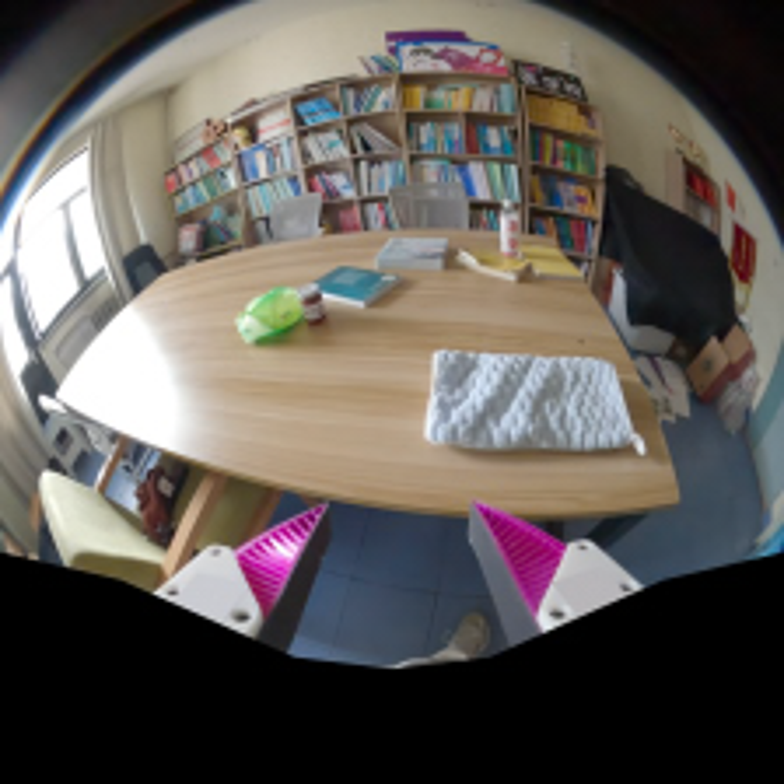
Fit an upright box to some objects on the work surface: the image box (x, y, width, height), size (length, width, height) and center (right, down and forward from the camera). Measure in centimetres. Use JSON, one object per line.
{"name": "white knitted cloth", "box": [424, 350, 220, 105], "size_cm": [35.6, 17.6, 4.6], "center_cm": [23.5, 1.8, 45.5]}

